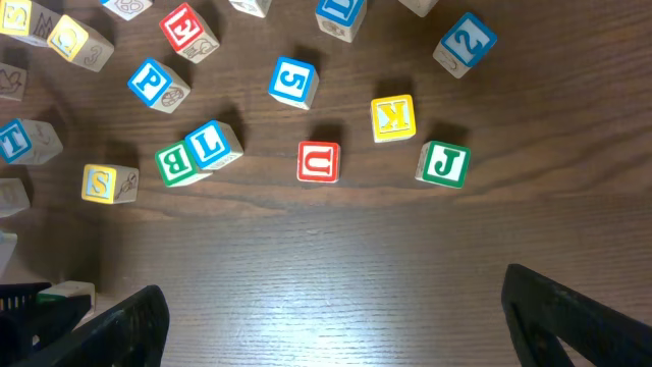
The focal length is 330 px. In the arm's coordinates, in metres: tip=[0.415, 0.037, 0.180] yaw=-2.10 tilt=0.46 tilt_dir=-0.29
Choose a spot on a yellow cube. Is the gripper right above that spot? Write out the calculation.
Yellow cube: pixel (392, 108)
Going straight down, the gripper lands at: (348, 228)
Offset right in the image ≈ 0.034 m
Offset up in the image ≈ 0.093 m
Image right, in the arm's axes = (cos(yaw), sin(yaw)) = (cos(-2.10), sin(-2.10)) = (-0.505, -0.863)
Image up, in the arm's axes = (-sin(yaw), cos(yaw)) = (0.863, -0.505)
Move = offset right * image right + offset up * image up = 0.034 * (-0.505, -0.863) + 0.093 * (0.863, -0.505) = (0.063, -0.076) m
New position = tip + move = (0.415, 0.037) + (0.063, -0.076) = (0.478, -0.039) m
Length of the move = sqrt(0.063^2 + (-0.076)^2) = 0.099 m
Lined up (within 0.02 m)? 0.099 >= 0.02, so no
